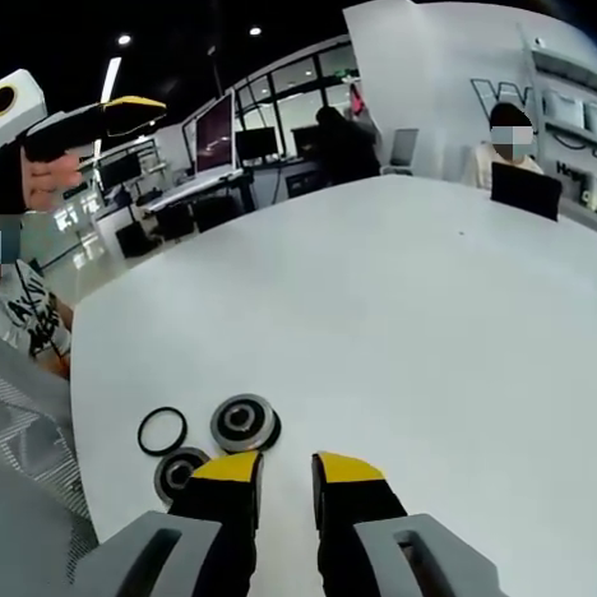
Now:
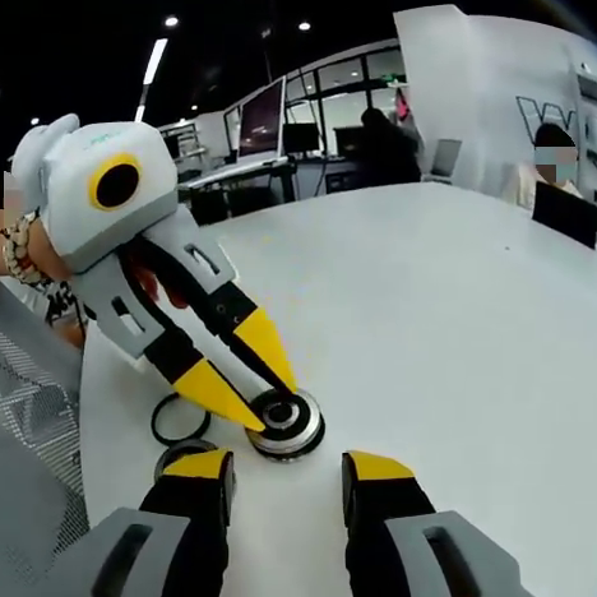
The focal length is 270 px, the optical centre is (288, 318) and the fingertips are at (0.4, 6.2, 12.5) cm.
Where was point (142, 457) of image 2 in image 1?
[138, 470]
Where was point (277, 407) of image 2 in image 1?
[237, 411]
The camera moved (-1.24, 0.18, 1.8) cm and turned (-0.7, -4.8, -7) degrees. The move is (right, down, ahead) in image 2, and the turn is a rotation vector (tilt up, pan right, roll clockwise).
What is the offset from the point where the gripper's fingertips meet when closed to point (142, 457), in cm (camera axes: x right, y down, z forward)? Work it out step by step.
In image 1: (138, 470)
Lens distortion: too large to triangulate
Depth: about 13.7 cm
Right of the camera: about -9.3 cm
Down from the camera: about 8.8 cm
Offset = (right, down, depth) - fingertips = (-9.3, 8.8, 13.7) - (0.4, 6.2, 12.5) = (-9.7, 2.6, 1.2) cm
Between the fingers? no
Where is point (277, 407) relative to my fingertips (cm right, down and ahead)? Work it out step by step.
In image 1: (237, 411)
Lens distortion: too large to triangulate
Depth: about 14.1 cm
Right of the camera: about -0.6 cm
Down from the camera: about 4.8 cm
Offset = (right, down, depth) - fingertips = (-0.6, 4.8, 14.1) - (0.4, 6.2, 12.5) = (-1.0, -1.4, 1.6) cm
Between the fingers? no
